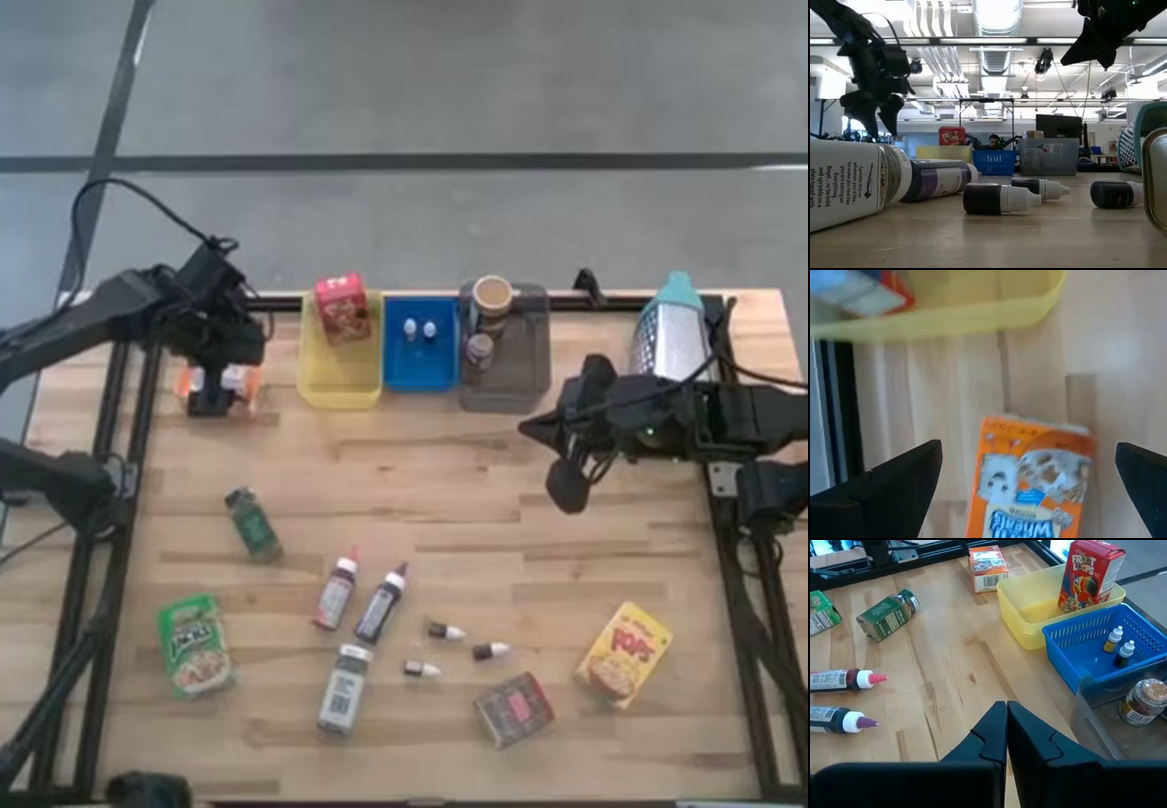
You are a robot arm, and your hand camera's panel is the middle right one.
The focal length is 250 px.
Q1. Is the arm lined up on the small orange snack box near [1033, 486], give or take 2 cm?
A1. Nope

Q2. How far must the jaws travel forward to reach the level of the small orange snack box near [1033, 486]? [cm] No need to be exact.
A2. Around 4 cm

